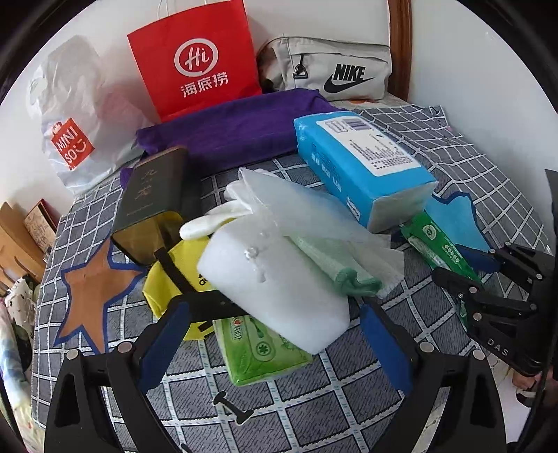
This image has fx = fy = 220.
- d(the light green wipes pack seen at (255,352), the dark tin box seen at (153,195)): 154 mm.
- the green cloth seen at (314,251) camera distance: 127 mm.
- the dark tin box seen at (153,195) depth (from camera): 167 mm.
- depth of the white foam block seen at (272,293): 114 mm.
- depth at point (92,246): 230 mm.
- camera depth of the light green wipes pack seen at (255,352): 118 mm.
